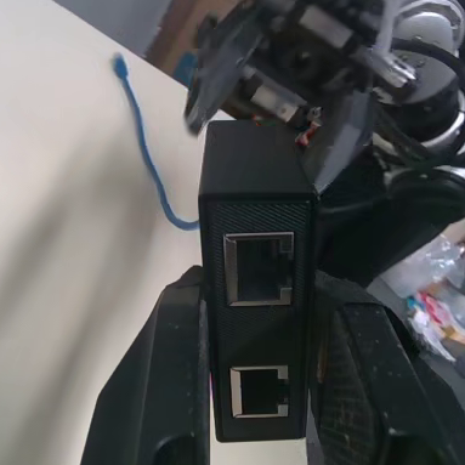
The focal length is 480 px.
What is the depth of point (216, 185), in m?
0.084
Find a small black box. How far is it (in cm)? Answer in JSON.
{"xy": [256, 197], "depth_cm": 8.0}
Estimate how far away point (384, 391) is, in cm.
6.1
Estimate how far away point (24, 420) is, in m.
0.193
